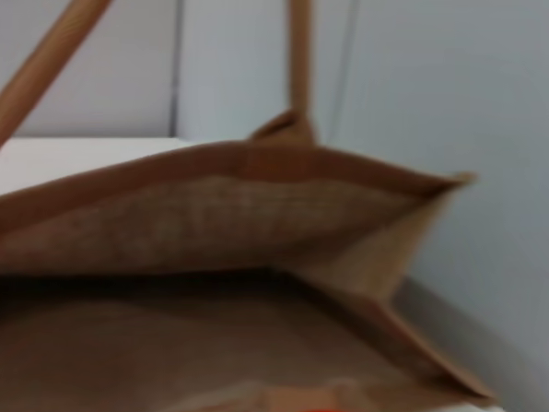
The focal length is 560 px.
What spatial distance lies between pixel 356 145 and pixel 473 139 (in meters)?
0.122

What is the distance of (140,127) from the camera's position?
837mm

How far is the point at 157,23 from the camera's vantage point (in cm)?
79.0

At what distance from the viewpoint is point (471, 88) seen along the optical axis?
391 mm

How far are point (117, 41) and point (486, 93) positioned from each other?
552mm

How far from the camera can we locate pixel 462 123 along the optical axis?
1.307 ft

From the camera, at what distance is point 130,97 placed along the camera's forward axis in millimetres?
812

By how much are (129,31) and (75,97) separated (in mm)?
116

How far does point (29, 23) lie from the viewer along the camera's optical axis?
72.2cm

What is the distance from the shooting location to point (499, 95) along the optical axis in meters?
0.372

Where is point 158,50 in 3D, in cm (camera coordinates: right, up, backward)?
(-16.5, 22.3, -80.5)

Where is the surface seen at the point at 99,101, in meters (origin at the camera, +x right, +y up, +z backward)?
(-0.246, 0.147, -0.793)

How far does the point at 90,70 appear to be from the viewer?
771 mm

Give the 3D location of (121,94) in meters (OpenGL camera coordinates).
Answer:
(-0.219, 0.159, -0.803)

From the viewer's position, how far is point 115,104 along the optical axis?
80.6cm
